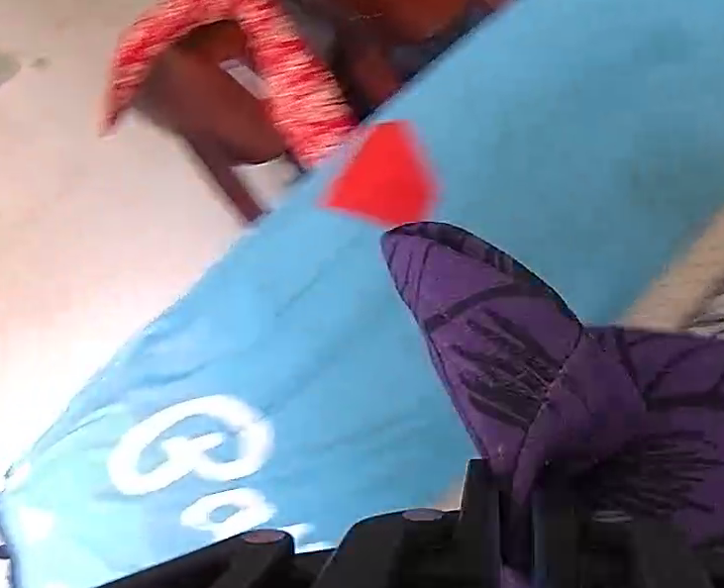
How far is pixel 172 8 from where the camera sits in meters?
1.082

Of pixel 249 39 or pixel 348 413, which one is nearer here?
pixel 348 413

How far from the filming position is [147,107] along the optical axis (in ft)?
4.573

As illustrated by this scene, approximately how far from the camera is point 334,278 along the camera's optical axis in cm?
37.7

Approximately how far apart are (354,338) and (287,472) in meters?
0.078

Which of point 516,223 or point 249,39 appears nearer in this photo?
point 516,223

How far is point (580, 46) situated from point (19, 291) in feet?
3.646

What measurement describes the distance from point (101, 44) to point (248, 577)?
1.705 metres

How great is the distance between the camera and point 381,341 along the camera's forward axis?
37.4 cm

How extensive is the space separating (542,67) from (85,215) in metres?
1.169

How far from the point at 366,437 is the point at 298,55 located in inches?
32.43

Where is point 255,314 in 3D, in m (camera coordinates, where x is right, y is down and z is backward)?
(-0.056, 0.010, -0.380)

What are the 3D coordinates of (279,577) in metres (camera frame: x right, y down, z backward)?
(-0.011, 0.033, -0.083)

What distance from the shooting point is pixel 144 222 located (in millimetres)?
1444

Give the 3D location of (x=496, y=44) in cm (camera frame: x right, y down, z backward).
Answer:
(7.1, -13.8, -38.6)

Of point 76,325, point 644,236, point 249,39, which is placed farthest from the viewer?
point 76,325

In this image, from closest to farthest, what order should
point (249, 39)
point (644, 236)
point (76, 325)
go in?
point (644, 236)
point (249, 39)
point (76, 325)

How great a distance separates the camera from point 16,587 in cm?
38.2

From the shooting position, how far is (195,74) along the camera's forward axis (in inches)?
50.25

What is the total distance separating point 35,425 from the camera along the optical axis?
1.132 meters

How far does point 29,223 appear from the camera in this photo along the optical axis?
49.97 inches

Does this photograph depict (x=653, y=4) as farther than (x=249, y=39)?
No

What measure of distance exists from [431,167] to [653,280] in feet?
0.428
